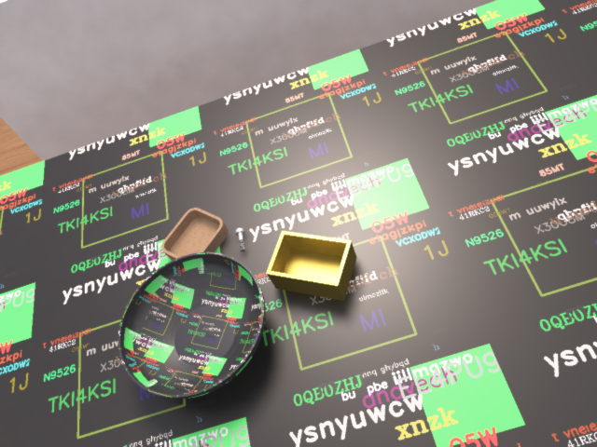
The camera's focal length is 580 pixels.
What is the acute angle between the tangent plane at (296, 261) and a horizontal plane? around 0°
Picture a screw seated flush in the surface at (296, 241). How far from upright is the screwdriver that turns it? around 90°
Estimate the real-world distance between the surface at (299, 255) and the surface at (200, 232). around 5.5 inches
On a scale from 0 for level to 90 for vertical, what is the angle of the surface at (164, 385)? around 42°
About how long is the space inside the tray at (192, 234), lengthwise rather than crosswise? around 2.5 inches
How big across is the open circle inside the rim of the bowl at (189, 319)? around 6.3 inches
